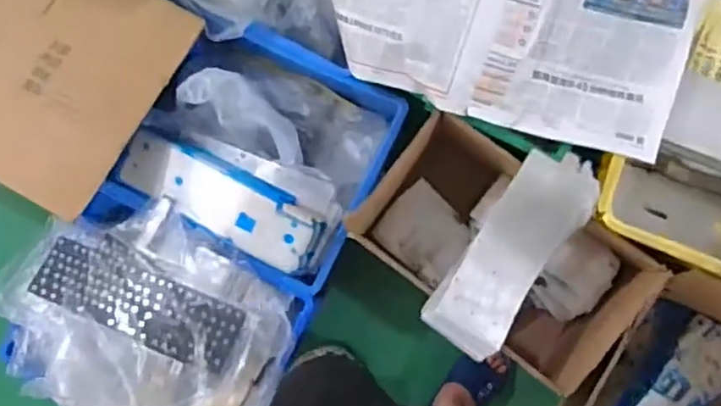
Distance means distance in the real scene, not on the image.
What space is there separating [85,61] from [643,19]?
3.388ft

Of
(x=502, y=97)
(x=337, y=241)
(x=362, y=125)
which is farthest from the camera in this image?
(x=362, y=125)

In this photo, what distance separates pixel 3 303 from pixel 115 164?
1.083 feet

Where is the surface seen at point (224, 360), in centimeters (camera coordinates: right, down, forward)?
(-24.9, 28.9, 118.5)

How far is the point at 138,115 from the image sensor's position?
1.30 metres

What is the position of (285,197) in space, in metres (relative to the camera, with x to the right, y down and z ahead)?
(-0.146, -0.010, 1.269)

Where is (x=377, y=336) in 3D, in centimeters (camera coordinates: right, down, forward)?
(3.7, 30.3, 147.5)

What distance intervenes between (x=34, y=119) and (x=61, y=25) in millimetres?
200

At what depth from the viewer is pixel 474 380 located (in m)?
1.45

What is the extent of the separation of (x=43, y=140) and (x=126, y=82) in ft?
0.64

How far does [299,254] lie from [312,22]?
46.9cm

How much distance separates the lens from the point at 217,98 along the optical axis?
3.981ft

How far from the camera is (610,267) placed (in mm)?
1332

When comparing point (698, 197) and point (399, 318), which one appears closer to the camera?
point (698, 197)

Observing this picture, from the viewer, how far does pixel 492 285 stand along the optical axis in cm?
114.9

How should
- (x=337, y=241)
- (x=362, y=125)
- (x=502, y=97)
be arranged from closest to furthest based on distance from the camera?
(x=502, y=97) → (x=337, y=241) → (x=362, y=125)

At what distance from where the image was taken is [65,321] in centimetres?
119.8

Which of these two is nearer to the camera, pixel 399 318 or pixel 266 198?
pixel 266 198

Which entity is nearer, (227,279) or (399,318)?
(227,279)

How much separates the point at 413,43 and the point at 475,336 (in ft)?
1.74

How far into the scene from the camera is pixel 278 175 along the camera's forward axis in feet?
4.21

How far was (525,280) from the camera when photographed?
1164mm

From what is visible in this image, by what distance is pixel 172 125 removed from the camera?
1346mm
